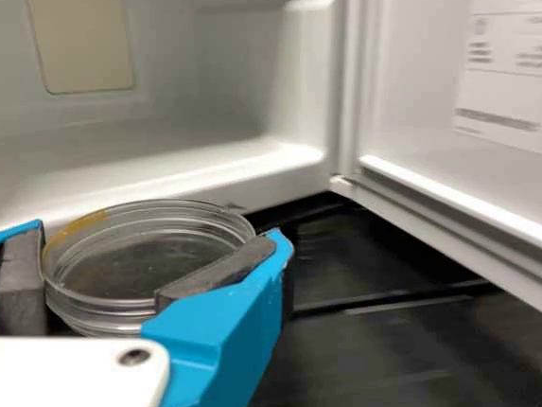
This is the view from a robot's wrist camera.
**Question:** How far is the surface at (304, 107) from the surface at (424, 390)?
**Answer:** Estimated: 0.258 metres.

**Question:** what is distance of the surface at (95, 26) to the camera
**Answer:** It's 0.502 metres away.

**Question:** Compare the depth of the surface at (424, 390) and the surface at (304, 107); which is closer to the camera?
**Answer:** It looks like the surface at (424, 390) is nearer.

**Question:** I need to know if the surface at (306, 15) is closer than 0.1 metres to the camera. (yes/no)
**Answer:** No

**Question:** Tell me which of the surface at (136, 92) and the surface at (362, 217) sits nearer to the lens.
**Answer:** Looks like the surface at (362, 217).

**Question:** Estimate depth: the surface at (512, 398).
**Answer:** Around 0.232 metres.

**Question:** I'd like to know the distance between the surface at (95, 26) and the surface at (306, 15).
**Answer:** My estimate is 0.278 metres.

